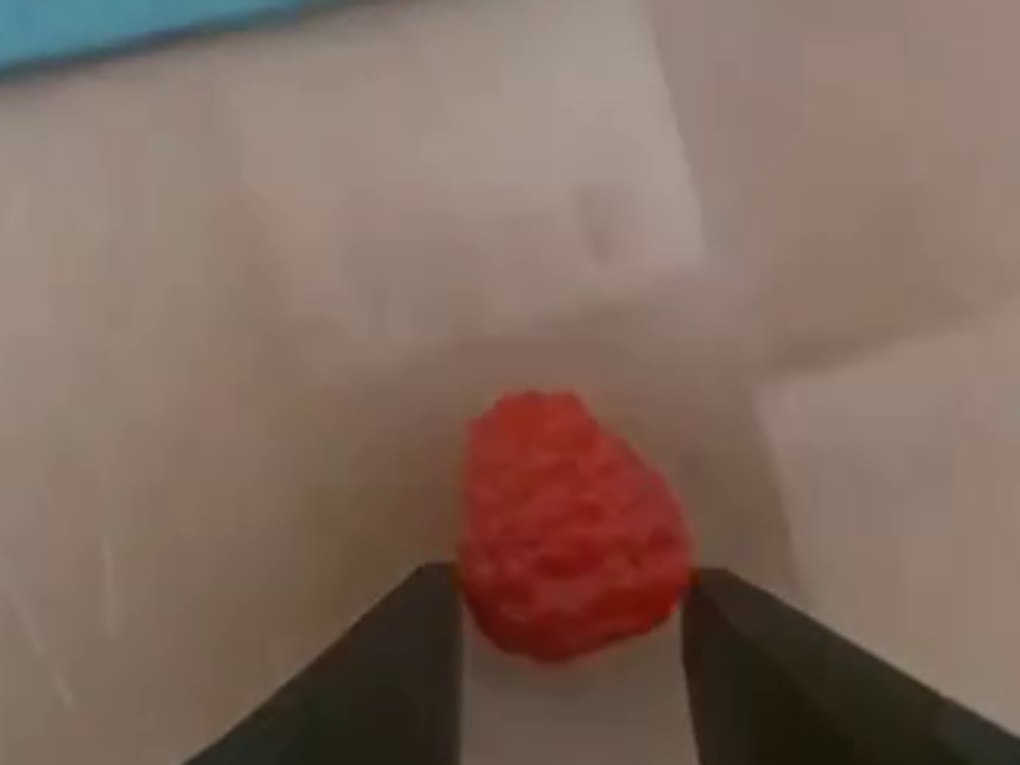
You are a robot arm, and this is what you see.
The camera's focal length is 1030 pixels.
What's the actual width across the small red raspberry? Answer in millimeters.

24 millimetres

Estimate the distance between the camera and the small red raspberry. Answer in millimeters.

105 millimetres

